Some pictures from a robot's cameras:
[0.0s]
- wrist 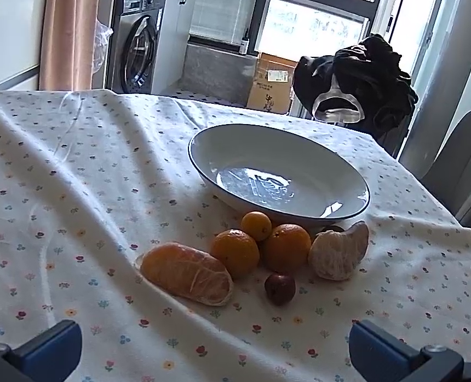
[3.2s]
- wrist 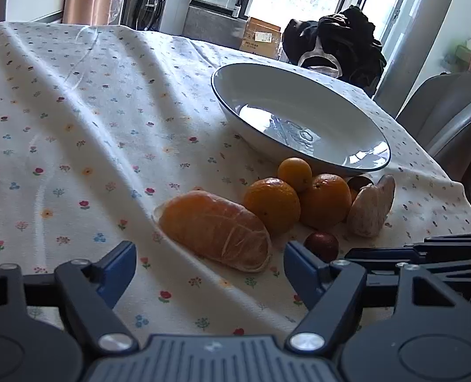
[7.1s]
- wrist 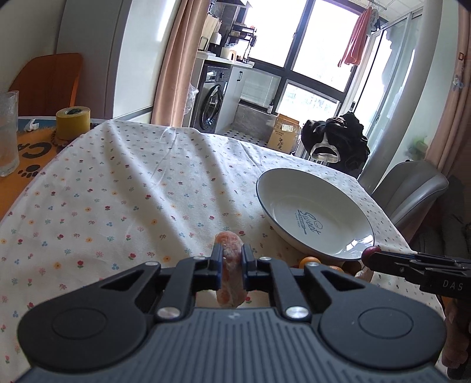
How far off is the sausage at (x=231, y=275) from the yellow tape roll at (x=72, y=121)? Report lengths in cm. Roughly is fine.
42

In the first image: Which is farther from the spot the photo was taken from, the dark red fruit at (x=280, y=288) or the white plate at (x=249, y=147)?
white plate

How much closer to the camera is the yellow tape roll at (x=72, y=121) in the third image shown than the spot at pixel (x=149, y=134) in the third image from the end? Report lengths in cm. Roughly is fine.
18

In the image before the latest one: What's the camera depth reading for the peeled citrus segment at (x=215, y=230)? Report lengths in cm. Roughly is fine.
20

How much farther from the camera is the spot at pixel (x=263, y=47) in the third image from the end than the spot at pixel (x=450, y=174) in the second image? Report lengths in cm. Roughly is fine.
175

